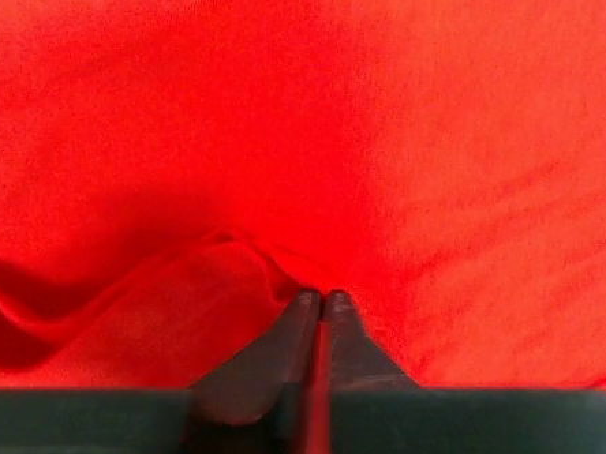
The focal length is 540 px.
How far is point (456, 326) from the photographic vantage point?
199 millimetres

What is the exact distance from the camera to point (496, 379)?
0.702ft

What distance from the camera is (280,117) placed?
0.156 metres

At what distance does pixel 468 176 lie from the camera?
0.177 metres

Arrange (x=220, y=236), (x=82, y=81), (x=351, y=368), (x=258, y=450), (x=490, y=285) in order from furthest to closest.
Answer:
(x=490, y=285) > (x=220, y=236) > (x=82, y=81) > (x=351, y=368) > (x=258, y=450)

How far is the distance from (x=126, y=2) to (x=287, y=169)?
6.0 cm

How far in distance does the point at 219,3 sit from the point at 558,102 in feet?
0.377

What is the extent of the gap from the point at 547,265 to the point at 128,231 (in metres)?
0.151

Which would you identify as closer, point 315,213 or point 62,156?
point 62,156

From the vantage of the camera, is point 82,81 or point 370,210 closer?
point 82,81

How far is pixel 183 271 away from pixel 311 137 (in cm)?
5.5

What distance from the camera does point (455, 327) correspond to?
19.9 cm

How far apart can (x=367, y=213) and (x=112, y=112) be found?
81 millimetres

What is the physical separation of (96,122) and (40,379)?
3.10 inches

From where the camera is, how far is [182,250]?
160 millimetres

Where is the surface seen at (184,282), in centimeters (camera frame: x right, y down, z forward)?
(-3.5, 1.7, 16.3)

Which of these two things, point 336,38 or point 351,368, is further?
point 336,38

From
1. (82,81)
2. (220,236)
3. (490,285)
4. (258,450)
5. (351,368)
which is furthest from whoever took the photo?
(490,285)

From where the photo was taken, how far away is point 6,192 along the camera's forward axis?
144 mm

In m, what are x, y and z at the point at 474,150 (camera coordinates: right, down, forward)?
(0.057, -0.025, 0.175)

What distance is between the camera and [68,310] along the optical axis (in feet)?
0.516

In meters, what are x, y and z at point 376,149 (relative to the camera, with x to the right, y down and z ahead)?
(0.023, -0.024, 0.167)

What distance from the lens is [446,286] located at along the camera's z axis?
0.627 ft
